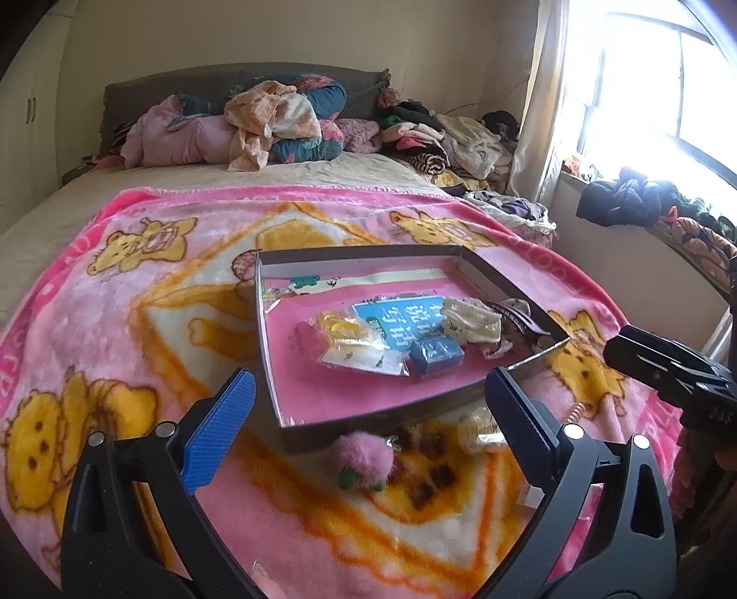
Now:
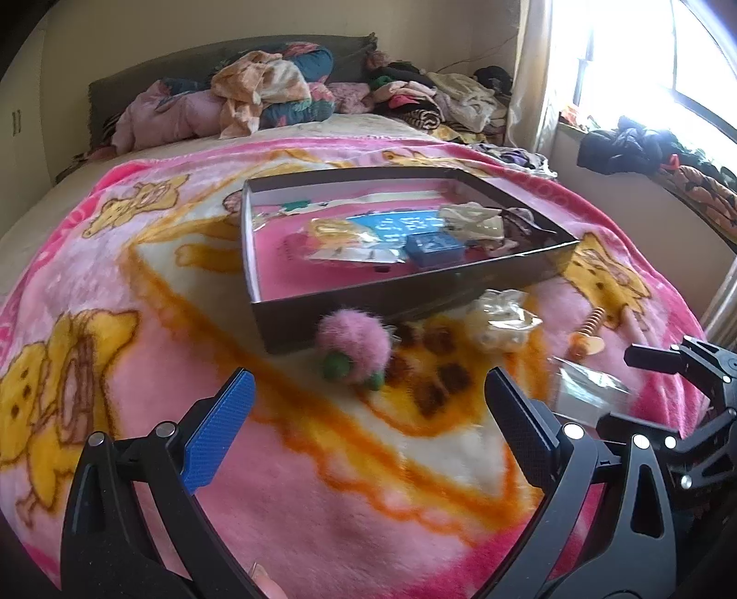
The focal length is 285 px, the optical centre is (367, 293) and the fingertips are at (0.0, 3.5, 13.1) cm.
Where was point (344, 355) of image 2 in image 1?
[357, 473]
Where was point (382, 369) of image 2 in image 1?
[385, 478]
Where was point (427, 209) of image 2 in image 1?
[430, 294]
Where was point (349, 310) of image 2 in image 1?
[362, 433]
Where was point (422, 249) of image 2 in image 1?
[426, 358]
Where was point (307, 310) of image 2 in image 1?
[325, 430]
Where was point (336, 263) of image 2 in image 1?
[346, 369]
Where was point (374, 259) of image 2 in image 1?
[381, 368]
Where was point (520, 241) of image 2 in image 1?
[515, 340]
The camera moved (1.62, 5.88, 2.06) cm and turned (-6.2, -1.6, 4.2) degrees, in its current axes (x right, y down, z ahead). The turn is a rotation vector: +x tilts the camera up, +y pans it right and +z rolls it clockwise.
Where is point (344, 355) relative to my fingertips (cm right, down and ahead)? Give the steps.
Match in image 1: (357, 473)
Lens distortion: too large to triangulate
Depth ≈ 13.0 cm
Right of the camera = (x − centre x) × depth ÷ focal length = (344 − 367) × 13.0 ÷ 285 = -1.0 cm
Down from the camera = (y − centre y) × depth ÷ focal length = (355 − 293) × 13.0 ÷ 285 = 2.8 cm
From the fingertips = (right, down, depth) − fingertips = (-1.0, 2.8, 13.0) − (0.0, 3.5, 13.1) = (-1.0, -0.7, -0.1) cm
If I closed now, would that point be between the fingertips? yes
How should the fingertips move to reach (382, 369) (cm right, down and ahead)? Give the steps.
Match in image 1: (385, 478)
Lens distortion: too large to triangulate
Depth ≈ 13.9 cm
Right of the camera = (x − centre x) × depth ÷ focal length = (382 − 367) × 13.9 ÷ 285 = 0.7 cm
Down from the camera = (y − centre y) × depth ÷ focal length = (369 − 293) × 13.9 ÷ 285 = 3.7 cm
From the fingertips = (right, down, depth) − fingertips = (0.7, 3.7, 13.9) − (0.0, 3.5, 13.1) = (0.7, 0.2, 0.8) cm
If I closed now, would that point be between the fingertips? maybe
